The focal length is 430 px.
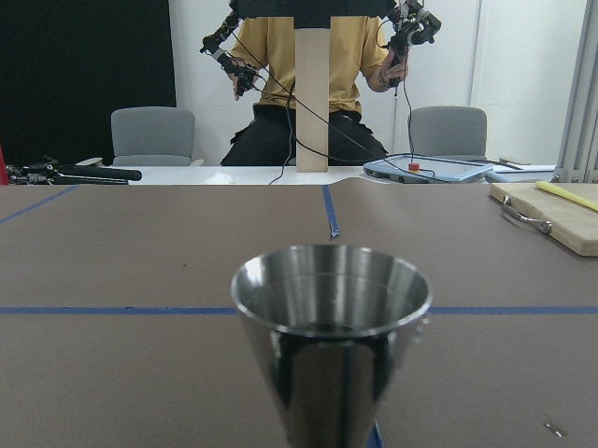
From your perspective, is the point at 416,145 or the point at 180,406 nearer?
the point at 180,406

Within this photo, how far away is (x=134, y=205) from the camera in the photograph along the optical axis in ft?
1.950

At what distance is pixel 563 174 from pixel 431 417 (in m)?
0.574

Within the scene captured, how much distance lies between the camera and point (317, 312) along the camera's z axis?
0.126 meters

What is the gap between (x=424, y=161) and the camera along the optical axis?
4.200 ft

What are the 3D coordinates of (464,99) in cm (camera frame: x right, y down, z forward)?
(94.6, -72.8, 248.6)

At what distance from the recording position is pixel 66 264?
0.409m

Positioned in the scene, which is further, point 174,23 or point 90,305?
point 174,23

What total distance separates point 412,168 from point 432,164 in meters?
0.119

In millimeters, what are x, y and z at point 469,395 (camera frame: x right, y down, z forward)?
(93, 92, 237)

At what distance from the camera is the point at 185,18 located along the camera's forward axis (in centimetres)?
231.1

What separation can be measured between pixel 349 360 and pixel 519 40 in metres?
2.810

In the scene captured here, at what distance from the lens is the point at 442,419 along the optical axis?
0.221 metres

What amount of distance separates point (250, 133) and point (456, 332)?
1.367m

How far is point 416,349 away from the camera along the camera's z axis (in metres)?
0.277

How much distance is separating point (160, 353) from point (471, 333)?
0.206m

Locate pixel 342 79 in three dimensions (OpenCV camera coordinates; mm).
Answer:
(159, -543, 1607)

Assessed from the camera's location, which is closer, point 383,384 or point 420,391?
point 383,384

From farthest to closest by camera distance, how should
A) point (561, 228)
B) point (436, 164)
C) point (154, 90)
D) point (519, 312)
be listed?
point (154, 90), point (436, 164), point (561, 228), point (519, 312)

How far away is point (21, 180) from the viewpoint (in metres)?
0.863

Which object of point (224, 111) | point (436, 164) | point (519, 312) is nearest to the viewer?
point (519, 312)

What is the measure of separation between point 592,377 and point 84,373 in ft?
0.973

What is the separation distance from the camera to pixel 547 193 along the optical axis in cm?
56.3
